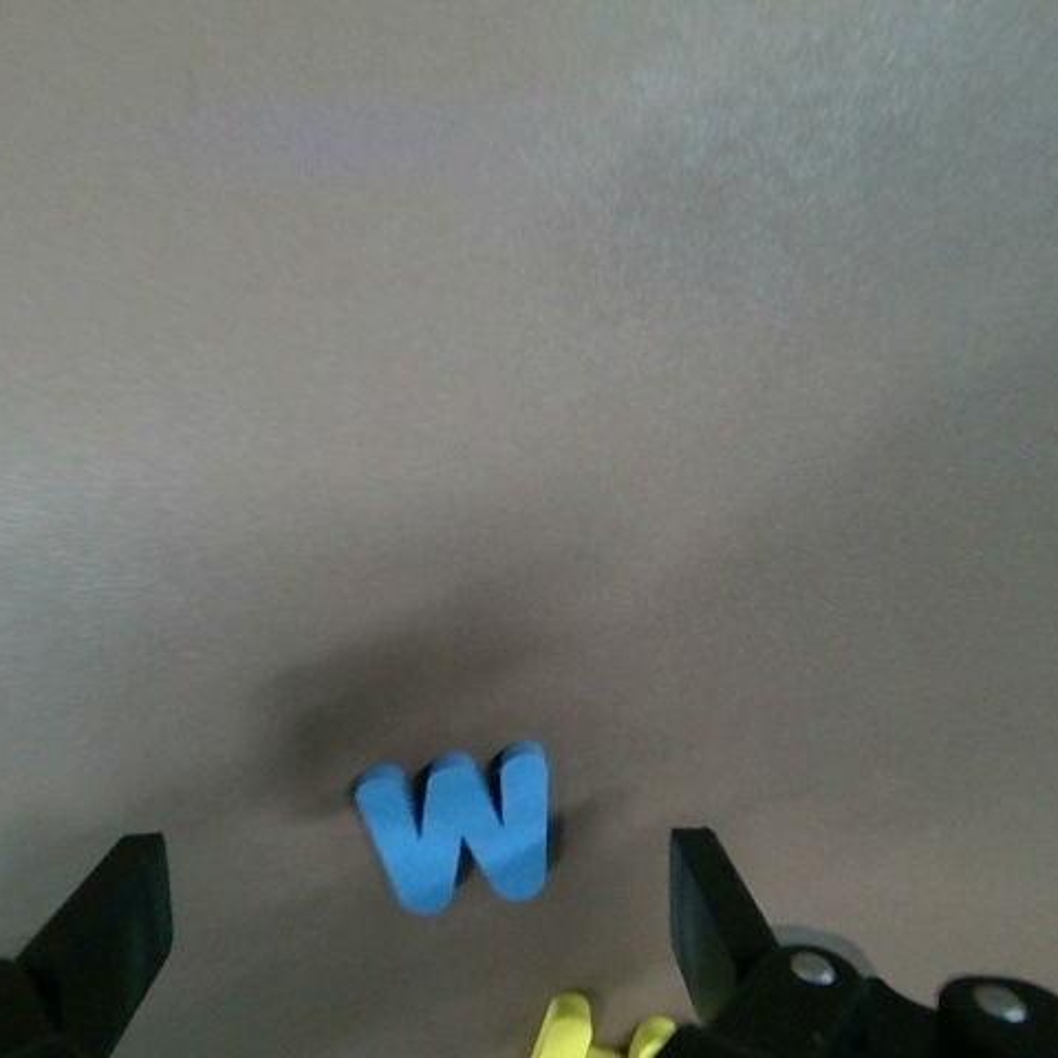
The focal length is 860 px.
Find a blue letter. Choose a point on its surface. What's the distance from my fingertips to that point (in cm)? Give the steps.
Where the fingertips would meet: pixel (420, 843), depth ≈ 16.4 cm
Blue letter: pixel (508, 843), depth ≈ 17.7 cm
Forward = object depth − fingertip depth = 17.7 − 16.4 = 1.3 cm
Right of the fingertips ≈ 1.7 cm
Down from the fingertips ≈ 0.5 cm
Straight-line distance = √(forward² + right² + down²) = √(1.3² + 1.7² + 0.5²) = 2.2 cm
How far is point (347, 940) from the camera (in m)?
0.19
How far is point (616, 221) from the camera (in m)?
0.16
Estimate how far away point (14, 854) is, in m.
0.19
